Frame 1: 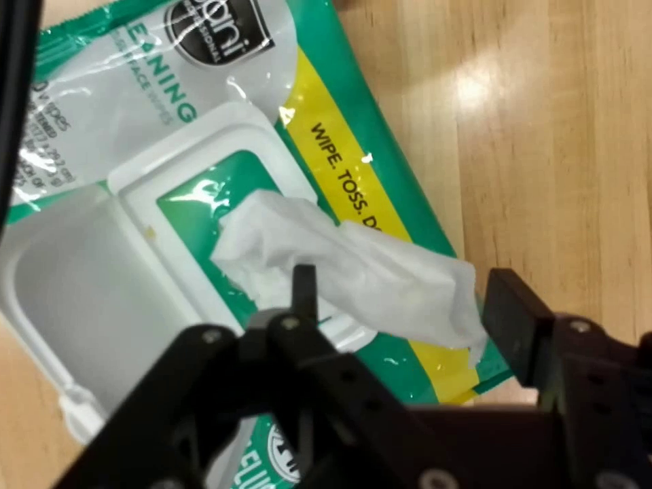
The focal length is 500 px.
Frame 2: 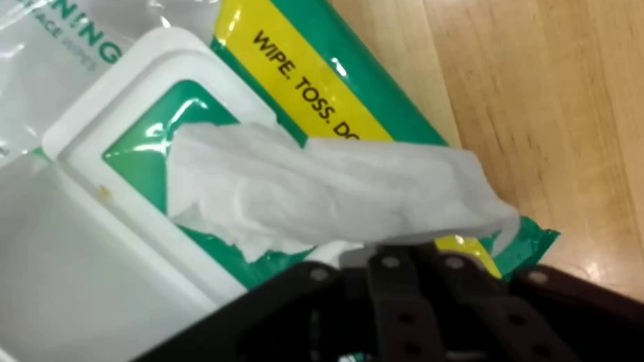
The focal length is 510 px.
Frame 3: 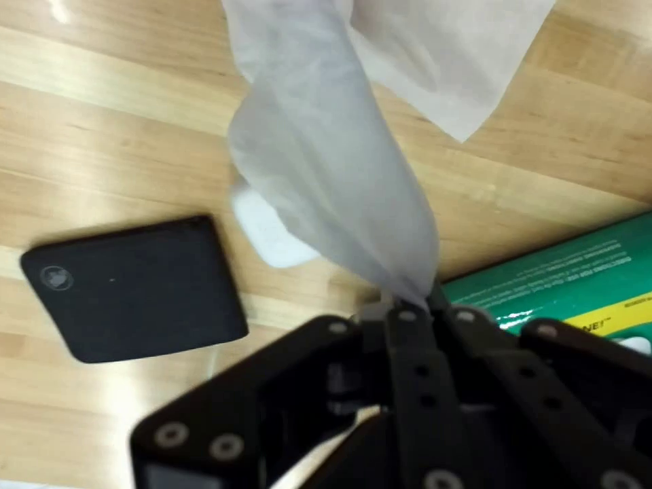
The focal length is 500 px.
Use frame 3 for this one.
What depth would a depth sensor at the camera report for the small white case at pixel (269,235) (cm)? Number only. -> 26
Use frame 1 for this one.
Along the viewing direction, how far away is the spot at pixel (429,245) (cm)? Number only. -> 21
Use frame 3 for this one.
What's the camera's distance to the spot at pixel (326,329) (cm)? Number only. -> 12
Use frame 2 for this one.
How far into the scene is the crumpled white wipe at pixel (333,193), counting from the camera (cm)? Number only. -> 15
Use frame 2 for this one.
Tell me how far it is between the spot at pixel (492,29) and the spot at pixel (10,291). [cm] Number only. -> 22
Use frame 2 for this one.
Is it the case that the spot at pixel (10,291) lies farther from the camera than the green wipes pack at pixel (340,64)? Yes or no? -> No
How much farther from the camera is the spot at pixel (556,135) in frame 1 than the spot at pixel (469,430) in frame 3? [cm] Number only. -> 18
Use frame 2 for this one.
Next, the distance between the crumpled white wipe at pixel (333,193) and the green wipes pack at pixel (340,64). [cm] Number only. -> 5
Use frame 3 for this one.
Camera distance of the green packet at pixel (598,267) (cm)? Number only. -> 28
